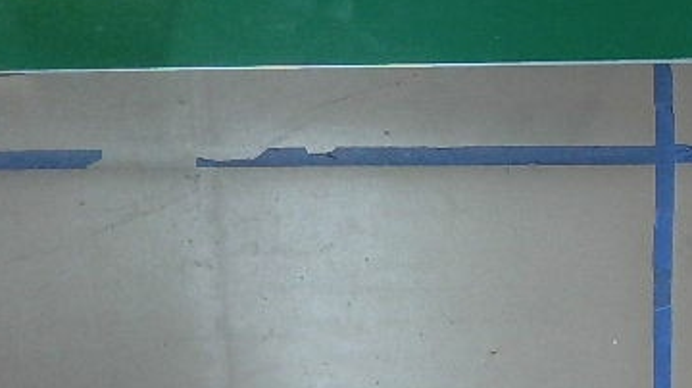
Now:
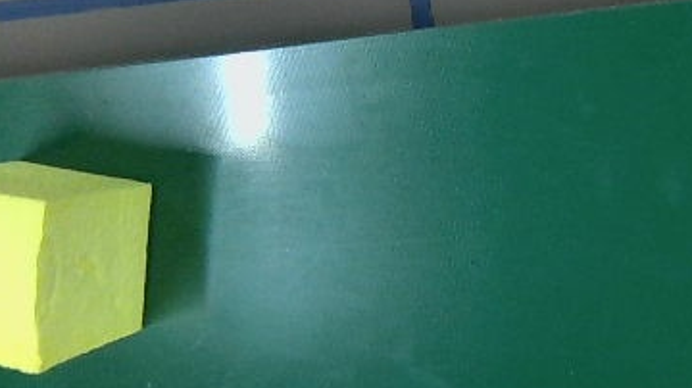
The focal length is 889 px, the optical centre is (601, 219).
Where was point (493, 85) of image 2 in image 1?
out of view
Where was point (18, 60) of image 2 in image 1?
out of view
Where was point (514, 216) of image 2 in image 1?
out of view
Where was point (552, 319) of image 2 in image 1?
out of view
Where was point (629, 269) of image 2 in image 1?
out of view
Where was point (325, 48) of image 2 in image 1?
out of view
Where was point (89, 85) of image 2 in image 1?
out of view
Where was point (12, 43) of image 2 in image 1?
out of view
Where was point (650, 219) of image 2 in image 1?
out of view
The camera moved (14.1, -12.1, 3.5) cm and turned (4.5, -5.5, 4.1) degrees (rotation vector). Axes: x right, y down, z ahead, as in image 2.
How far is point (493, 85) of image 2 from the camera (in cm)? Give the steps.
In image 1: out of view, so can't triangulate
Estimated depth: about 34.1 cm
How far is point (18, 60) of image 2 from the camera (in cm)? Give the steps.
In image 1: out of view, so can't triangulate
Estimated depth: about 43.3 cm
